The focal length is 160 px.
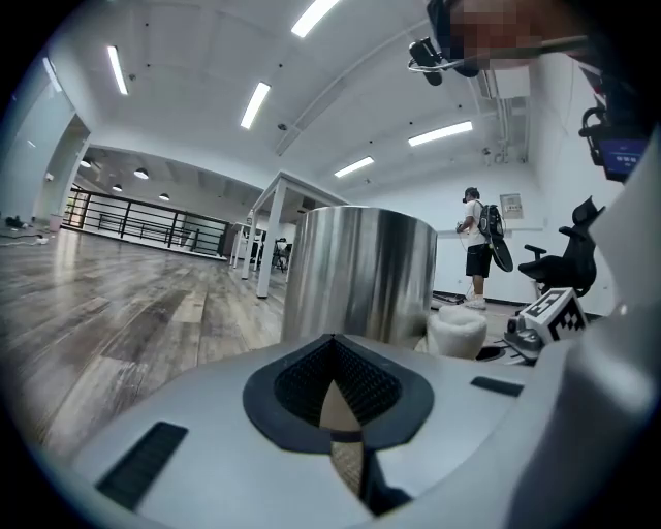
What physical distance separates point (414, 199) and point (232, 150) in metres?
5.009

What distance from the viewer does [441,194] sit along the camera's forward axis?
3.164 metres

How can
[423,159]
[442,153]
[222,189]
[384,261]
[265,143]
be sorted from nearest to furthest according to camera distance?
[384,261] → [442,153] → [423,159] → [265,143] → [222,189]

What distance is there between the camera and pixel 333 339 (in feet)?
0.344

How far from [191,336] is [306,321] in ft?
1.204

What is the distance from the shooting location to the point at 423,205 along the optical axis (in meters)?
3.501

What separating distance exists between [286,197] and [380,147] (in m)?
3.597

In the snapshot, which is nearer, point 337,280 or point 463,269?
point 337,280

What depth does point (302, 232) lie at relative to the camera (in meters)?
0.201

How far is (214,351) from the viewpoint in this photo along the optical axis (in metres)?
0.275

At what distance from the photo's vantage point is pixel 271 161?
3.926 meters

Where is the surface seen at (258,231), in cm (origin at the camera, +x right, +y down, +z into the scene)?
(-128.5, -54.0, 262.6)

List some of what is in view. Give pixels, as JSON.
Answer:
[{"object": "cloth", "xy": [457, 332]}]

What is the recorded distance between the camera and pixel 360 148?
3470 millimetres

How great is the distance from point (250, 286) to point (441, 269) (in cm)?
378.2

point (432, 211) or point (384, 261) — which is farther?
point (432, 211)

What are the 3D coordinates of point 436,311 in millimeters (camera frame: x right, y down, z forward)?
(887, 416, 1134)

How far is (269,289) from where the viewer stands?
1165mm
